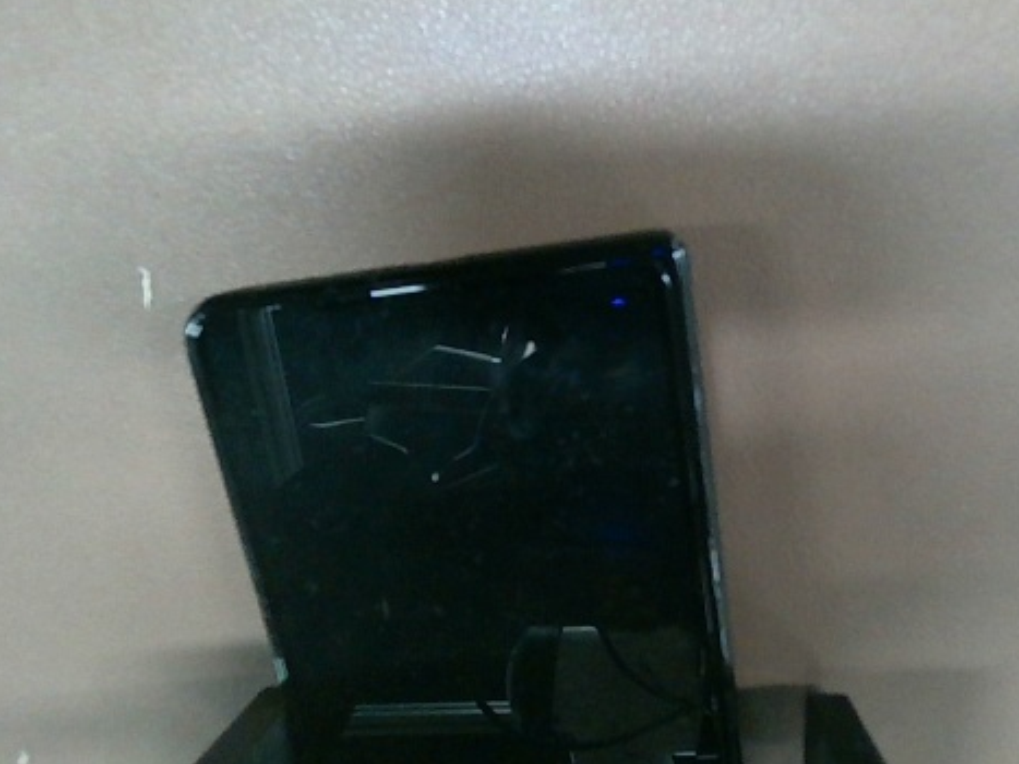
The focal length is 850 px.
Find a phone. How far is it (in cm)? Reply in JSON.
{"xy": [463, 444], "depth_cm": 11.6}
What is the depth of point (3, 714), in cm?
14.8
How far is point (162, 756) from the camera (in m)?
0.15
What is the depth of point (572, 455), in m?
0.12
